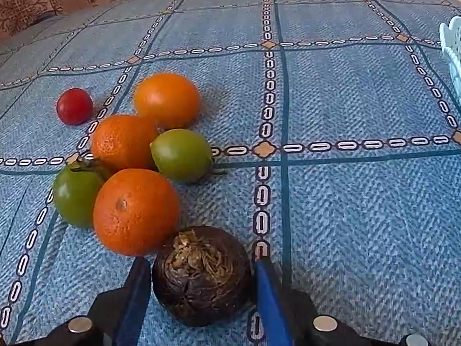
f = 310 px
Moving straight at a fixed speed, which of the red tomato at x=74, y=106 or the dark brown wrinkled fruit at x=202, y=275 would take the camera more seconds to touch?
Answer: The red tomato
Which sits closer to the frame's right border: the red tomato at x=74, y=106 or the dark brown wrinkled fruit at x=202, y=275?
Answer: The dark brown wrinkled fruit
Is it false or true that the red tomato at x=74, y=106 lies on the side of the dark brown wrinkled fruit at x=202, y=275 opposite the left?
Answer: False
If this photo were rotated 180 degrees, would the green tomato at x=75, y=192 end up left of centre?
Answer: No
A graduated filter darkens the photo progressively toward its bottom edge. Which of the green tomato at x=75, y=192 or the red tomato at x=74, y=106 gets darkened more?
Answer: The green tomato
